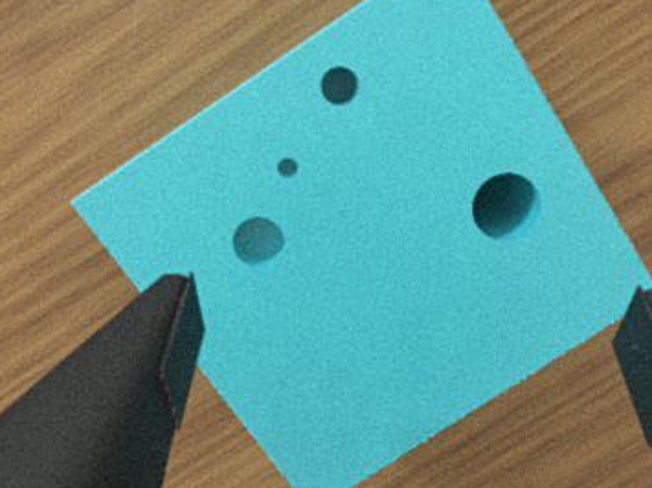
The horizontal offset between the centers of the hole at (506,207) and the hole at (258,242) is 2.2 inches.
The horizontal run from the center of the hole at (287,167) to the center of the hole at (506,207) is 2.0 inches.
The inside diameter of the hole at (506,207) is 0.6 inches.
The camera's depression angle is 75 degrees.
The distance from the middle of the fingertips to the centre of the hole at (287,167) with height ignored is 1.3 inches.
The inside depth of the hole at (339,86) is 0.4 inches.
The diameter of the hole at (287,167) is 0.2 inches.
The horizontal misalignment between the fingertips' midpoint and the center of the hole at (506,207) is 1.2 inches.
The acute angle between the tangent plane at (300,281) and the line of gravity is 90 degrees.
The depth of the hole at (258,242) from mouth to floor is 0.2 inches.
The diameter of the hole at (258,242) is 0.5 inches.
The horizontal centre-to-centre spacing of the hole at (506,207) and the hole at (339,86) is 1.8 inches.
